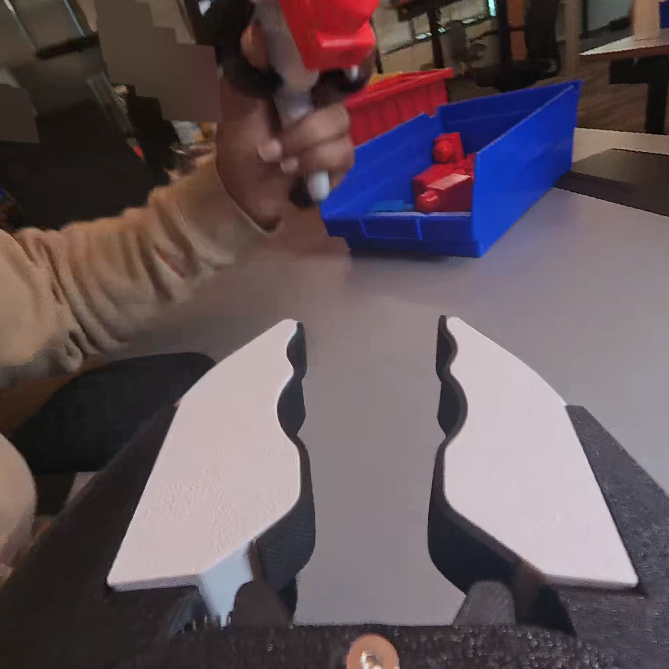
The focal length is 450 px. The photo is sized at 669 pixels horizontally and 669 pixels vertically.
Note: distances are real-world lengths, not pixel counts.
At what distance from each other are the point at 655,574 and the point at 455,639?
3.2 cm

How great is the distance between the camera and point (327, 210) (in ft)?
1.789

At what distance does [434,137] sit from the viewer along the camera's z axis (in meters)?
0.667

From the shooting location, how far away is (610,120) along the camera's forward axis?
3368mm

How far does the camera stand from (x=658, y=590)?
5.5 cm

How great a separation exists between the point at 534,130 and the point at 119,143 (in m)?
1.258

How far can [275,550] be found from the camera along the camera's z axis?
69 millimetres

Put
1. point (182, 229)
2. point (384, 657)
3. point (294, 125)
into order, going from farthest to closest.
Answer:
point (182, 229) > point (294, 125) > point (384, 657)

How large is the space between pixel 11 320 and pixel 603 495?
430mm

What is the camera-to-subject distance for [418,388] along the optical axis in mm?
308

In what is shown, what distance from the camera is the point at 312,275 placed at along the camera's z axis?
0.540m

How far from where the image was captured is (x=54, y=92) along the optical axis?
5367 mm

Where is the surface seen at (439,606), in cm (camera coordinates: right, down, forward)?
(4.6, 11.7, 18.5)

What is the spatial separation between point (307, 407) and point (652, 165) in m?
0.509

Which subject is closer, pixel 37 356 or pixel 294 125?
pixel 294 125

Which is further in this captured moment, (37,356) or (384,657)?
(37,356)

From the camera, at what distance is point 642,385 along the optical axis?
246 millimetres

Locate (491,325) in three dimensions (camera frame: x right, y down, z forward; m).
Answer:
(0.127, -0.008, 0.344)

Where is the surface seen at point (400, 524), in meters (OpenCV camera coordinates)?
(0.035, 0.098, 0.224)

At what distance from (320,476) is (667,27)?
2635 mm

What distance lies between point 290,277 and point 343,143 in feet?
0.846

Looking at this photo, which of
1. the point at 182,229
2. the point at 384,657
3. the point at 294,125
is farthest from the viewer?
the point at 182,229
